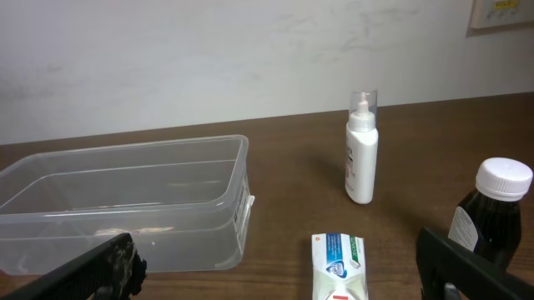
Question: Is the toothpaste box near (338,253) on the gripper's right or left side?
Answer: Right.

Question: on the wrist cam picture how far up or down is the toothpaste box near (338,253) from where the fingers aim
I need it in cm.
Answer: 11.9 centimeters down.

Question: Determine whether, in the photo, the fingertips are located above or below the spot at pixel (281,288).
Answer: Above.

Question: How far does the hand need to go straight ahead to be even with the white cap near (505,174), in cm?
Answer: Around 9.6 centimeters.

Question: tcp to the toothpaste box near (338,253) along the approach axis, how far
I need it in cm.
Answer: Around 11.4 centimeters.

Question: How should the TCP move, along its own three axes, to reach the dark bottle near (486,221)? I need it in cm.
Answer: 17.3 centimeters right, then 6.8 centimeters down, then 9.7 centimeters forward.

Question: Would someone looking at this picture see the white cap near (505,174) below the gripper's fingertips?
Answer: No.

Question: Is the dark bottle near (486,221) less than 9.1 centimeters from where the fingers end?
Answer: No.

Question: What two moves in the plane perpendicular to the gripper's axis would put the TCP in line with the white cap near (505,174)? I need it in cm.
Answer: 17.1 centimeters right, then 2.5 centimeters down.

